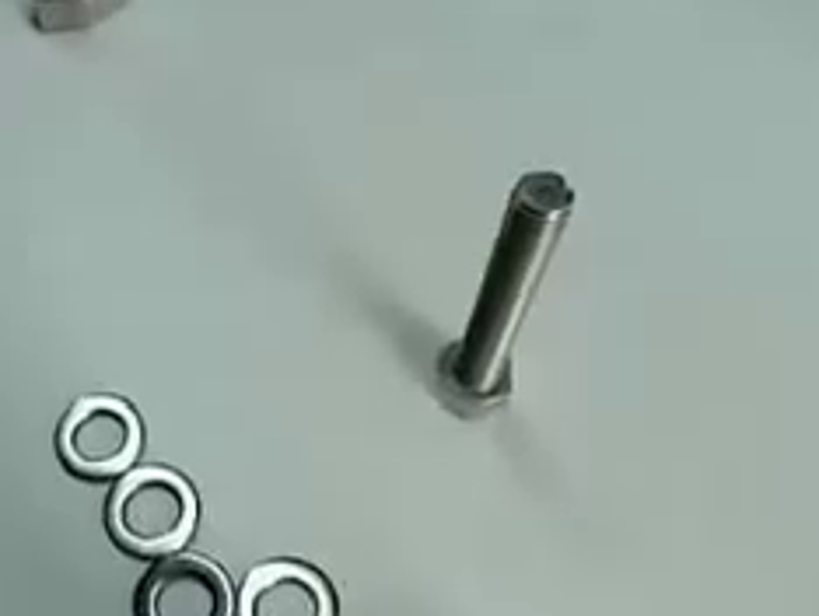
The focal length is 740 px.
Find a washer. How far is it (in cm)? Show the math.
Pixel: (264, 575)
Opposite edges: (239, 609), (337, 609)
Size in the image = 337 - 239 = 98 px
Real size ≈ 1.8 cm
Depth = focal length * real size / size in the image = 740 * 1.8 / 98 = 13.6 cm
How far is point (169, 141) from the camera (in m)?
0.198
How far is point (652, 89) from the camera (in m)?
0.216
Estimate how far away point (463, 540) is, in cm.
14.0
